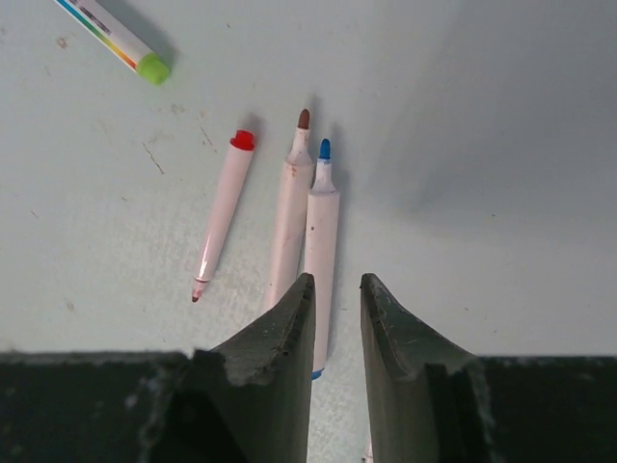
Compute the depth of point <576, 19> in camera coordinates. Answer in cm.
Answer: Point <576, 19> has a depth from the camera of 12.4 cm.
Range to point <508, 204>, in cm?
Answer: The estimated depth of point <508, 204> from the camera is 15.0 cm.
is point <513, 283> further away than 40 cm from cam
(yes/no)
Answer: no
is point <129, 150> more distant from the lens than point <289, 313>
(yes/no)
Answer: yes
